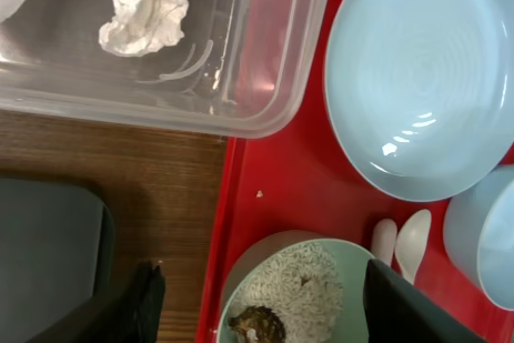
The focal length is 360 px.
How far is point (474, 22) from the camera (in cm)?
26.8
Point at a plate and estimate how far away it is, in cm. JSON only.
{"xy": [432, 60], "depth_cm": 26.7}
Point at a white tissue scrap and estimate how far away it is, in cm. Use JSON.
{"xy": [143, 29], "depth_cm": 18.7}
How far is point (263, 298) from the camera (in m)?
0.24
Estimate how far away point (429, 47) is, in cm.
26.4
